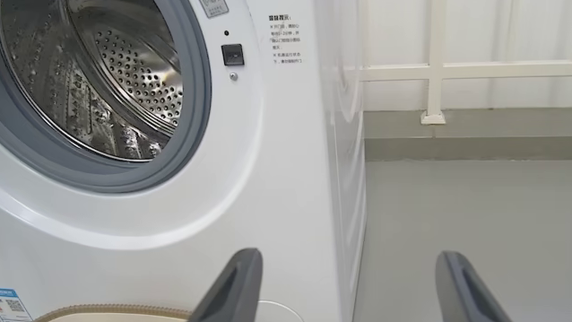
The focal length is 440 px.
1. What's the 3D distance the surface at (x=499, y=257) to the surface at (x=394, y=72)? Roughly is fine.
0.57 meters
2. Depth estimate for the surface at (x=61, y=274), please. Roughly is fine.
0.66 meters
3. The surface at (x=326, y=234) is how far from the camera? Roughly is fine.
0.53 meters
4. How far away does the surface at (x=353, y=151) sit from the point where this was shot? Roughly is fine.
0.69 meters
5. Work out which of the surface at (x=394, y=72) and the surface at (x=499, y=257) is closer to the camera.
the surface at (x=499, y=257)
6. i need the depth for the surface at (x=403, y=163)
Roughly is fine.
1.23 meters
